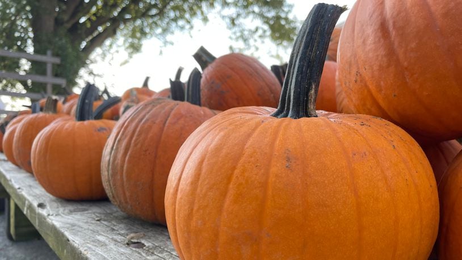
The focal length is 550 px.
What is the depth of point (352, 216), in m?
0.530
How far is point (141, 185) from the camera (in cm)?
83.3
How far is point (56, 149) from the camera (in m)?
1.067
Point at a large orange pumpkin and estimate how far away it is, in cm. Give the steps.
Position in the image: (147, 153)
Endpoints: (120, 209), (196, 70)
Size in the image = √((196 - 120)² + (209 - 70)²) = 158 px
Actual size ≈ 24.3 cm
Depth = focal length × actual size / size in the image = 550 × 24.3 / 158 = 84.6 cm
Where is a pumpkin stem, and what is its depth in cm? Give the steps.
Position in the image: (307, 63)
Endpoints: (290, 117), (327, 4)
Size in the image = √((327 - 290)² + (117 - 4)²) = 119 px
Actual size ≈ 13.1 cm
Depth = focal length × actual size / size in the image = 550 × 13.1 / 119 = 60.5 cm
